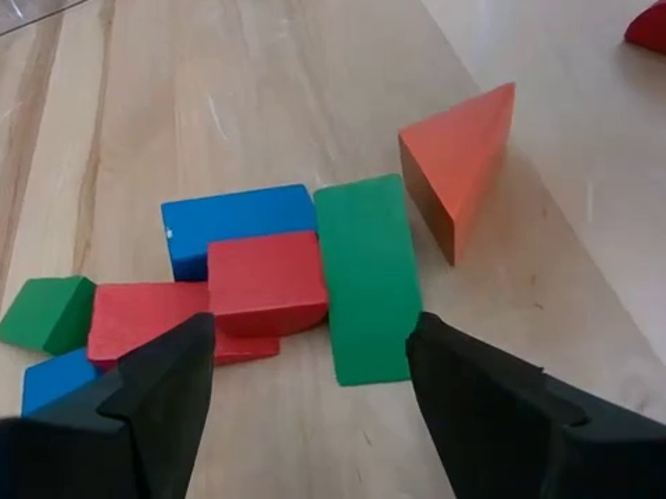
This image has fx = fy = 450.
To set a block down between the red block at (264, 269) and the long green block at (369, 261) in the image, which side of the long green block at (369, 261) should it go on, right or left? Format: JSON

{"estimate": "left"}

If crop_x is updated from the blue block at (64, 373)'s center x to the long green block at (369, 261)'s center x, does the crop move toward the left or right? Format: JSON

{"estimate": "right"}

Scanning the image left to right, which of the blue block at (64, 373) or the red block at (264, 269) would the arm reach last? Format: JSON

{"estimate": "the red block"}

Trimming the image from the bottom edge upward, which of the blue block at (64, 373) or the red block at (264, 269) stays visible longer? Format: JSON

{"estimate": "the red block"}

